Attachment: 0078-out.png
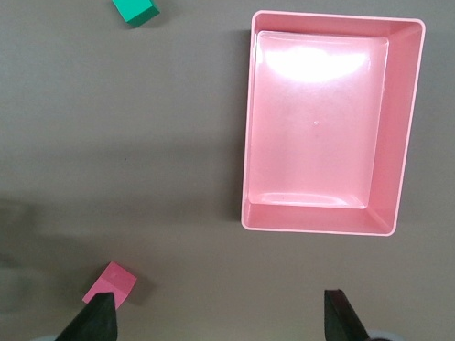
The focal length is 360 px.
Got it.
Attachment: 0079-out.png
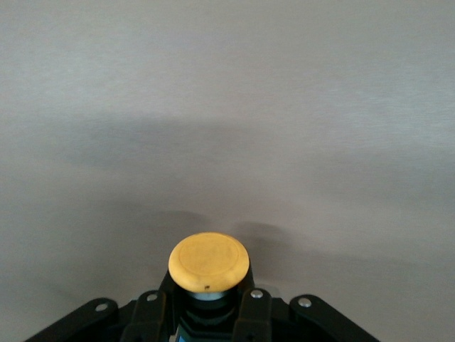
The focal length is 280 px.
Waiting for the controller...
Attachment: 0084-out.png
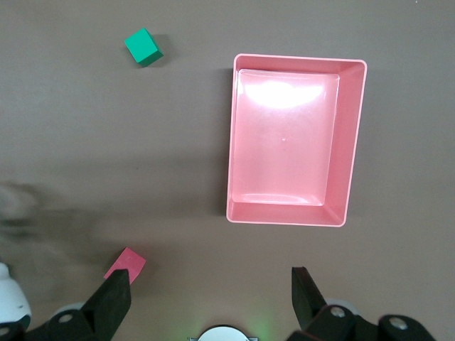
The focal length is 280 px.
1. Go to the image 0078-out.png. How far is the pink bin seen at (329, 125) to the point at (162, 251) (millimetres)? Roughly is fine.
384
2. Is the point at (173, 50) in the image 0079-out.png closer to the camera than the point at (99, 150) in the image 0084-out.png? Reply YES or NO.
YES.
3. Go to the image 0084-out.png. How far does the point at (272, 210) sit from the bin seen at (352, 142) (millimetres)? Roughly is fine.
220
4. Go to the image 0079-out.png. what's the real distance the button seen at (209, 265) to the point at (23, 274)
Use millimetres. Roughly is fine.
177
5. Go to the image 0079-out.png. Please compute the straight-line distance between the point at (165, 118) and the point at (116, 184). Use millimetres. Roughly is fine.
56
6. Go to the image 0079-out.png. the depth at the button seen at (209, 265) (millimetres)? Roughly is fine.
127
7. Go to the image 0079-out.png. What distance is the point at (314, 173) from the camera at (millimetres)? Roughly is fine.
165
